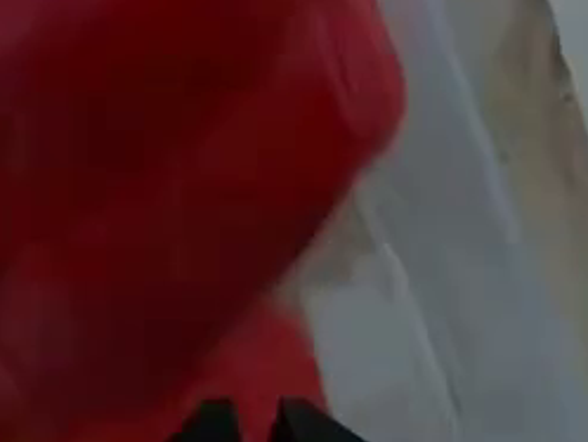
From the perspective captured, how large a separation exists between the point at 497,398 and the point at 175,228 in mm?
92

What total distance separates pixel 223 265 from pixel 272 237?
1.1cm

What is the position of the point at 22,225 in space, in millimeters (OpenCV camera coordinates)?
(-53, 1, 145)

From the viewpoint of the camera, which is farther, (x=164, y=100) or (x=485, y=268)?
(x=485, y=268)

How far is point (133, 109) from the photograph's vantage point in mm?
143

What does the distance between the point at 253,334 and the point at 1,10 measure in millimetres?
84

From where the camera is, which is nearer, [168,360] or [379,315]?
[168,360]

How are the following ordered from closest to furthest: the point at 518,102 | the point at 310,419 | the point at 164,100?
the point at 310,419 → the point at 164,100 → the point at 518,102

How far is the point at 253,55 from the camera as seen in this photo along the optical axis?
14.3 cm

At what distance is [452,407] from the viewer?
0.620ft

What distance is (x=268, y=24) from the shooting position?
0.468ft

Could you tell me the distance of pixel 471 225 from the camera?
17.9cm

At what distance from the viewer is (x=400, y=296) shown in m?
0.182

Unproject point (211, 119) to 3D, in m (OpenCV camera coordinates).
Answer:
(-0.016, -0.019, 0.145)

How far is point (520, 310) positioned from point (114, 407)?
0.096 meters

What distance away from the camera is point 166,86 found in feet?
0.468

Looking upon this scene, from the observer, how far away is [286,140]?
148 mm

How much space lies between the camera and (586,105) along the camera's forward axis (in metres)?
0.175

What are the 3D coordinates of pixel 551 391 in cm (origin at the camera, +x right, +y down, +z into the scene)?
(6.0, 4.1, 18.9)

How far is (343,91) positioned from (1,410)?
0.093 metres

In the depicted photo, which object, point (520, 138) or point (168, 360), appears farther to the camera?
point (520, 138)

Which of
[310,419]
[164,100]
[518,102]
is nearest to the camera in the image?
[310,419]
